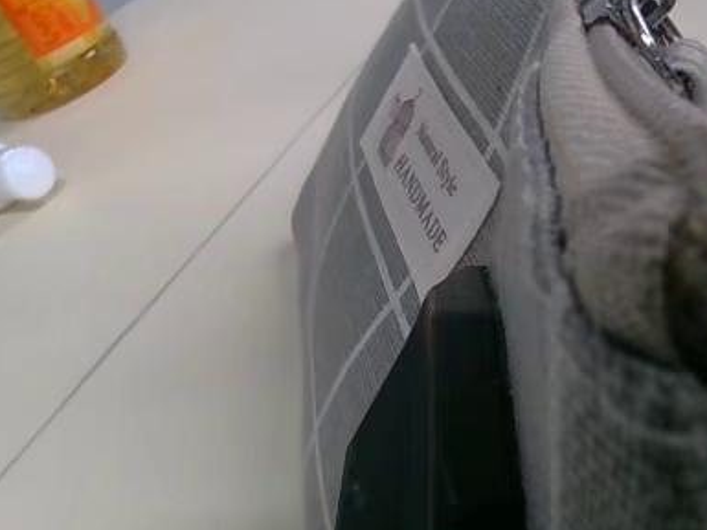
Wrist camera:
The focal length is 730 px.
Q: How much distance separates the camera from the small white label at pixel (428,171)? Answer in a sentence.
A: Relative to the camera, the small white label at pixel (428,171) sits at a depth of 5.2 inches.
Q: What's the camera depth reading for the point at (388,408)? Answer in a sentence.
A: Along the camera's viewing axis, the point at (388,408) is 2.8 inches out.
Q: Quick one: depth of the point at (336,169)? Answer in a sentence.
A: Relative to the camera, the point at (336,169) sits at a depth of 7.2 inches.
Q: How far away from the viewer does the point at (57,404) sit? Answer in a sentence.
A: In this image, the depth of the point at (57,404) is roughly 9.7 inches.
Q: am i right that the point at (601,0) is further from camera than the point at (63,453)
Write 1 for yes and 0 for no.
A: 0
Q: How far is the point at (509,375) from me, looking through this camera? Answer in a sentence.
A: The camera is separated from the point at (509,375) by 2.7 inches.
Q: depth of the point at (395,151)
Answer in a sentence.
A: The range from the camera to the point at (395,151) is 5.8 inches.
